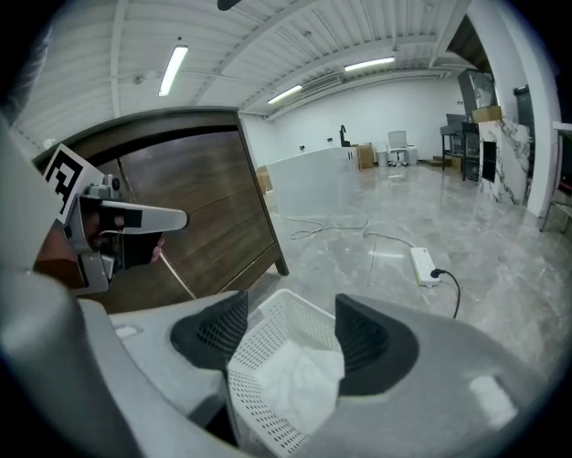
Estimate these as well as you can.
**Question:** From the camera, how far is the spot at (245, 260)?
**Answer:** 0.480 m

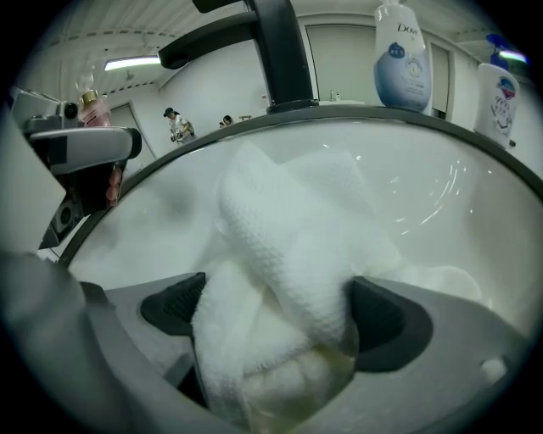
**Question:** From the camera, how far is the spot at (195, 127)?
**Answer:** 2.865 m

